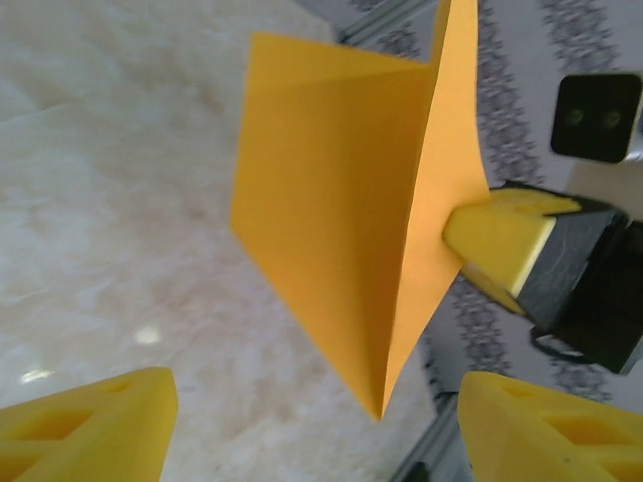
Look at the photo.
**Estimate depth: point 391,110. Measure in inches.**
6.4

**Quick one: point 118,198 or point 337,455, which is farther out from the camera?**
point 337,455

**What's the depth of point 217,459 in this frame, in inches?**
12.4

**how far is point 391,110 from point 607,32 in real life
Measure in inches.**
23.5

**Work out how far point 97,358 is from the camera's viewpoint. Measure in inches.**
10.4

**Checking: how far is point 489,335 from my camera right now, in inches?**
27.5

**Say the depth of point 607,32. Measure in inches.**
21.8

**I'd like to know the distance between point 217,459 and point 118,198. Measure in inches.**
8.7

